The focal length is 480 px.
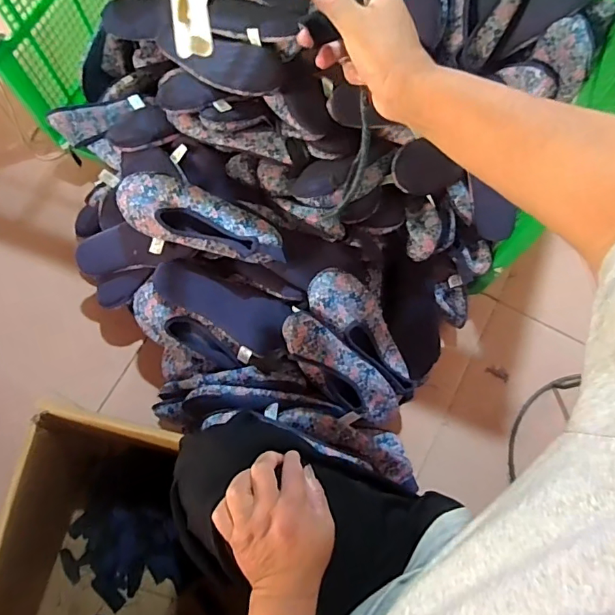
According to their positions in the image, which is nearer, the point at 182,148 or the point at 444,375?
the point at 182,148

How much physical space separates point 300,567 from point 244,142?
0.649 meters

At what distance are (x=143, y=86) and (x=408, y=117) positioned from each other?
867mm

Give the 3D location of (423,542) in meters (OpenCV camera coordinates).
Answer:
(0.122, 0.247, 0.506)

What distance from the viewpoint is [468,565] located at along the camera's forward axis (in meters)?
0.328

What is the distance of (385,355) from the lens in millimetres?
827

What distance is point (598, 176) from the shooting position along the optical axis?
0.317m

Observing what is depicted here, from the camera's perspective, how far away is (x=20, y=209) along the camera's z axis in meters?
1.061

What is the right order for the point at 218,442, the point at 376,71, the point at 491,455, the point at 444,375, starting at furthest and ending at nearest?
the point at 444,375, the point at 491,455, the point at 218,442, the point at 376,71

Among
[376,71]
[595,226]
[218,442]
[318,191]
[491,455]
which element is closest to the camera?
[595,226]

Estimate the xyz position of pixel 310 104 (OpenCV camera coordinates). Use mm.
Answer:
(5, -343, 814)

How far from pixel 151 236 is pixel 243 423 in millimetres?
365

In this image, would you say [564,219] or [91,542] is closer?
[564,219]

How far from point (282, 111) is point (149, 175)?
246 millimetres

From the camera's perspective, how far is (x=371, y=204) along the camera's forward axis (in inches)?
32.05

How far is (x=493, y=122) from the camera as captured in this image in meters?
0.356

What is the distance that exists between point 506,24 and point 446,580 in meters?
0.768

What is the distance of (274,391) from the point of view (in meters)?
0.782

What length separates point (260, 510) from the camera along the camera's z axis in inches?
17.61

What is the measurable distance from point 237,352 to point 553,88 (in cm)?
65.3

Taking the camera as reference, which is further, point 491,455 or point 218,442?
point 491,455

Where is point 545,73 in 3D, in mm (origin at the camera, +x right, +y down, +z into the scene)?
(366, -360, 740)

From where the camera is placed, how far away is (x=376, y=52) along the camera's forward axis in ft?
1.247
